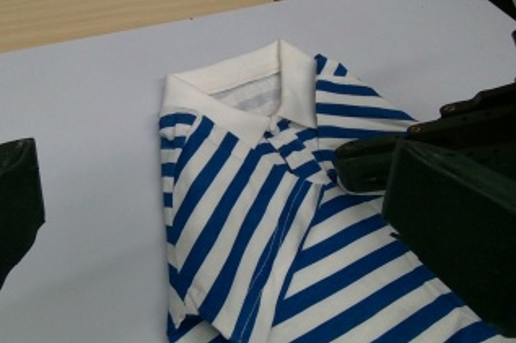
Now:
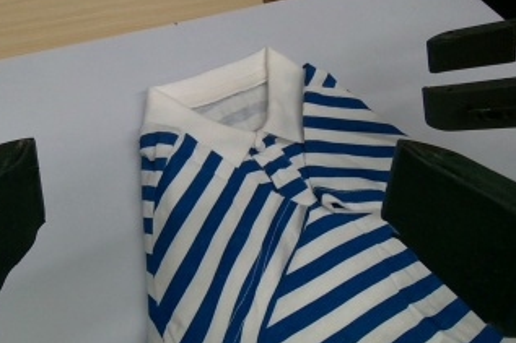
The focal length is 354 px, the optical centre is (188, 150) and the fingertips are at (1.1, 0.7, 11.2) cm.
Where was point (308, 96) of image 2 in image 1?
[320, 85]
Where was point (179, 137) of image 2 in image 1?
[197, 118]
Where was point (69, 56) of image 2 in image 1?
[90, 46]
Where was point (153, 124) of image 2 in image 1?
[172, 107]
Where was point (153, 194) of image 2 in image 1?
[173, 169]
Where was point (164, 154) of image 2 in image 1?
[183, 133]
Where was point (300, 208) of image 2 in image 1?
[315, 187]
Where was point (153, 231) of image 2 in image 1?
[173, 205]
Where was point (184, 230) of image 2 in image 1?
[203, 202]
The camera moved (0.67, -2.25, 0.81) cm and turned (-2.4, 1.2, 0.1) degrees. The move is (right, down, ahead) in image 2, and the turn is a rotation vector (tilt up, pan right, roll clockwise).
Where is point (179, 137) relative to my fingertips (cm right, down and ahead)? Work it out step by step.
Match in image 1: (197, 118)
Lens distortion: small
Corrected for the turn = (197, 118) rotated by (2.4, -1.2, -0.1) degrees = (190, 103)
Shift in y = 103 − 137 = -34 px
Pixels from centre = 103 − 150 = -47 px
Depth = (focal length × move down − pixels from centre × move ahead) ÷ shift = (354 × (-2.25) − (-47) × 0.81) ÷ (-34) = (-796.5 − (-38.07)) ÷ (-34) = -758.43 ÷ (-34) = 22.3 cm
Right of the camera = (x − centre x) × depth ÷ focal length = (179 − 188) × 22.3 ÷ 354 = -0.6 cm
Down from the camera = (y − centre y) × depth ÷ focal length = (137 − 150) × 22.3 ÷ 354 = -0.8 cm
Offset = (right, down, depth) − fingertips = (-0.6, -0.8, 22.3) − (1.1, 0.7, 11.2) = (-1.7, -1.5, 11.1) cm
Between the fingers? no
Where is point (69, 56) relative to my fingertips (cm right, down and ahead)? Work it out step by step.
Match in image 1: (90, 46)
Lens distortion: small
Corrected for the turn = (90, 46) rotated by (2.4, -1.2, -0.1) degrees = (80, 29)
Shift in y = 29 − 56 = -27 px
Pixels from centre = 29 − 150 = -121 px
Depth = (focal length × move down − pixels from centre × move ahead) ÷ shift = (354 × (-2.25) − (-121) × 0.81) ÷ (-27) = (-796.5 − (-98.01)) ÷ (-27) = -698.49 ÷ (-27) = 25.9 cm
Right of the camera ≈ -8.8 cm
Down from the camera ≈ -7.0 cm
Offset = (right, down, depth) − fingertips = (-8.8, -7.0, 25.9) − (1.1, 0.7, 11.2) = (-9.9, -7.7, 14.7) cm
Between the fingers? no
